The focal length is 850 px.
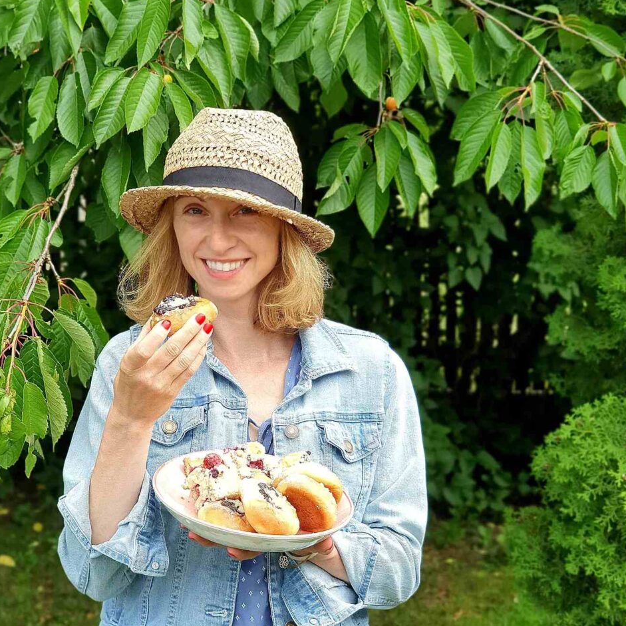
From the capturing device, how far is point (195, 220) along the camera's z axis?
1625 mm

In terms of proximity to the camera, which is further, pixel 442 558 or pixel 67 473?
pixel 442 558

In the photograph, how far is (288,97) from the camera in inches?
90.2

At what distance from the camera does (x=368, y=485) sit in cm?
165

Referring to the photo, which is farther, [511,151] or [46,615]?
[46,615]

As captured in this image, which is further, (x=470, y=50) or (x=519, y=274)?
(x=519, y=274)

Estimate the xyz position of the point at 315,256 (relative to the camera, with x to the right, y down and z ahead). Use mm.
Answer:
(6, -121, 1825)

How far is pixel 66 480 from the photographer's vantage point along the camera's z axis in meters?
1.55

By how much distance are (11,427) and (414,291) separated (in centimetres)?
305

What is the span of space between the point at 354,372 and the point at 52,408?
614 millimetres

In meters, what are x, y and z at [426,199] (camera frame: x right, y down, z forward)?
(0.58, -0.58, 4.36)

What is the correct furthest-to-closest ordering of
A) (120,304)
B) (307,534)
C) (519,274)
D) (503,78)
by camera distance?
(519,274) → (503,78) → (120,304) → (307,534)

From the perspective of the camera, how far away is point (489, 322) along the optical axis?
15.9 ft

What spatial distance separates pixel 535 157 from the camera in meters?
2.05

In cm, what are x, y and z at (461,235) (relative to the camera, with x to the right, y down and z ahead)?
(69, -36, 395)

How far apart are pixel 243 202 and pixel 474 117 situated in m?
0.84

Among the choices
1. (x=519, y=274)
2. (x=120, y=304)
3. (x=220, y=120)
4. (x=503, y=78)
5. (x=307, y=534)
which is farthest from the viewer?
(x=519, y=274)

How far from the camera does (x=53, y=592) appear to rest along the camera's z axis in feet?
13.4

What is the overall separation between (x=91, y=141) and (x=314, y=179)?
213cm

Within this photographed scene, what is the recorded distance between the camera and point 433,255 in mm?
4255

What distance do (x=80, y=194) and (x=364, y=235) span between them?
4.75ft

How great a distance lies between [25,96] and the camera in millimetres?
2163

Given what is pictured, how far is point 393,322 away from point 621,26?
77.7 inches
